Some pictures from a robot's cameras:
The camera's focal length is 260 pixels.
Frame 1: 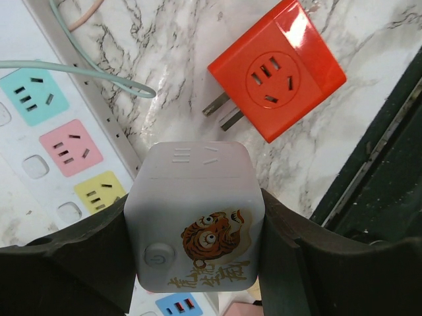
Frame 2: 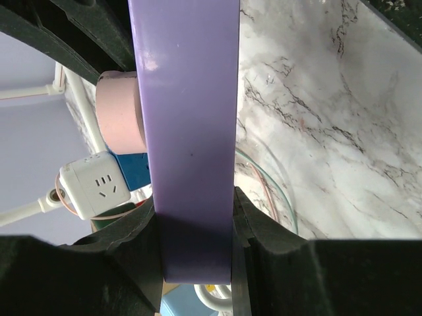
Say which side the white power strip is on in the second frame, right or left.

Left.

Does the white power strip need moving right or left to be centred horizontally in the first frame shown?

Right.

